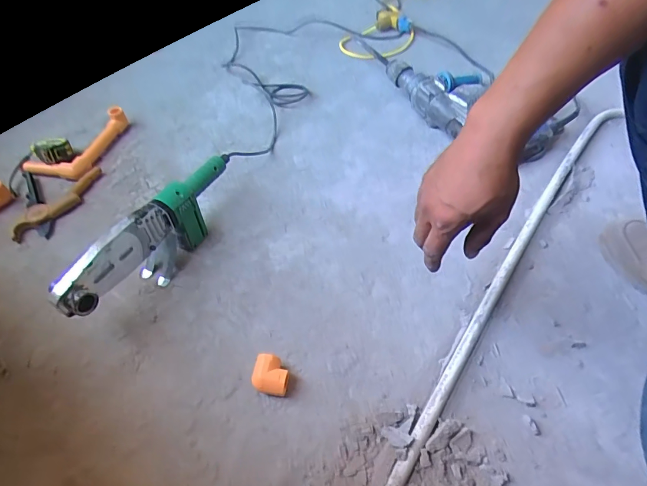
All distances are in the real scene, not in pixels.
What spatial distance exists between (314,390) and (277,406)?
5.5 centimetres

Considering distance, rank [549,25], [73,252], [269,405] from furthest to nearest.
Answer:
1. [73,252]
2. [269,405]
3. [549,25]

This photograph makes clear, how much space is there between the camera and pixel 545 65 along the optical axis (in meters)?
0.34

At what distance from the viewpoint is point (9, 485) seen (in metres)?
0.50

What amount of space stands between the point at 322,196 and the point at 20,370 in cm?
57.9

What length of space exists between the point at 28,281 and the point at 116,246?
23.8cm

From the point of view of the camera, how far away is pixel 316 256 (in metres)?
0.70

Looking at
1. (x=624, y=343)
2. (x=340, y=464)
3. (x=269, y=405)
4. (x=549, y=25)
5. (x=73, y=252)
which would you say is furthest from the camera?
(x=73, y=252)

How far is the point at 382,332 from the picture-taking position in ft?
2.04

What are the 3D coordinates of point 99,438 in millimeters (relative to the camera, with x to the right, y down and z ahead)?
(-307, 267, 537)

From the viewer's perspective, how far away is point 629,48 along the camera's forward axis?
0.34 metres

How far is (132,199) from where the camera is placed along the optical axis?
81.0cm

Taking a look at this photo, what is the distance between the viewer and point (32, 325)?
2.080ft

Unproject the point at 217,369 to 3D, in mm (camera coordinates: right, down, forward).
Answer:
(-157, 187, 581)

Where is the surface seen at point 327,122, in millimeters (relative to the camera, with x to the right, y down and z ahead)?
(10, -298, 976)

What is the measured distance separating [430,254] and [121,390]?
1.586 ft

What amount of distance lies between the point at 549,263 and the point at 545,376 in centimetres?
21.3

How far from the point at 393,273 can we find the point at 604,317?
34.6 centimetres

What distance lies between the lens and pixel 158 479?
50.2 centimetres

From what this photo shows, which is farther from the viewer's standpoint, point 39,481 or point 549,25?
point 39,481

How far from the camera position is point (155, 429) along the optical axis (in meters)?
0.54

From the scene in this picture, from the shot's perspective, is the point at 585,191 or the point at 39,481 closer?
the point at 39,481

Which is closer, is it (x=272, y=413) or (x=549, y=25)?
(x=549, y=25)
